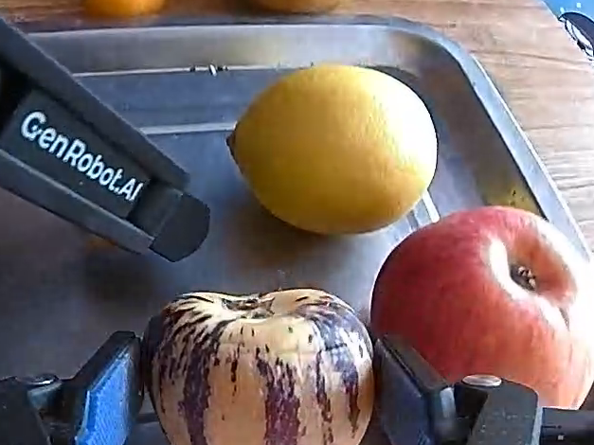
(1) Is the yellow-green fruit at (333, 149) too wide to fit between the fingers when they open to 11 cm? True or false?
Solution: false
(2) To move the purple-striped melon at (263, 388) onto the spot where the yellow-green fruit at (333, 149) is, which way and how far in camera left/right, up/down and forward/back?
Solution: 2.1 cm right, 4.4 cm up and 8.9 cm forward
